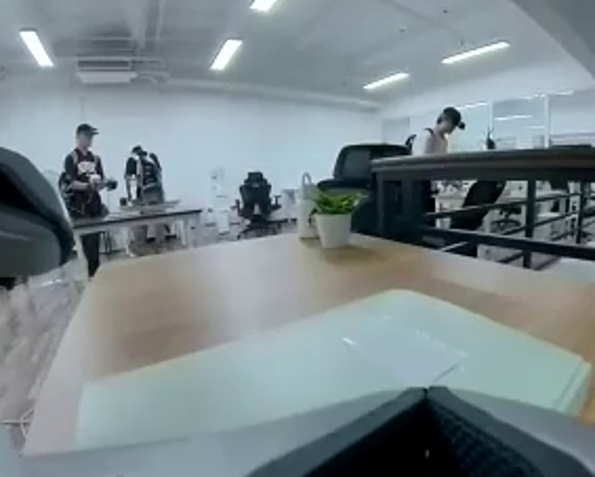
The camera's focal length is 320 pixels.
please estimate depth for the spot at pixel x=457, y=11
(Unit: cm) 373.1 cm from the camera.
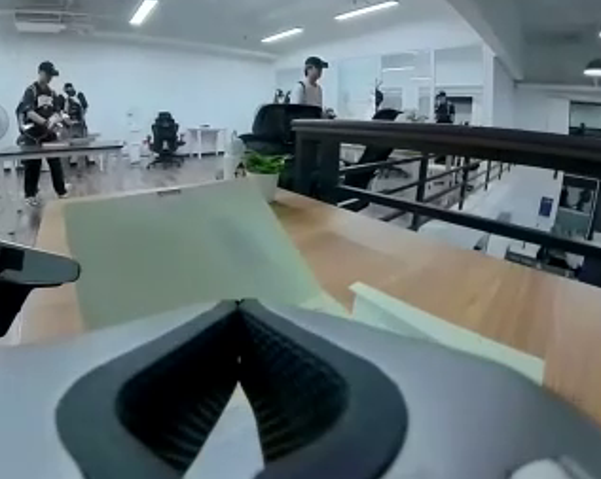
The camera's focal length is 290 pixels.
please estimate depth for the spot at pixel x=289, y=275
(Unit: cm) 44.4 cm from the camera.
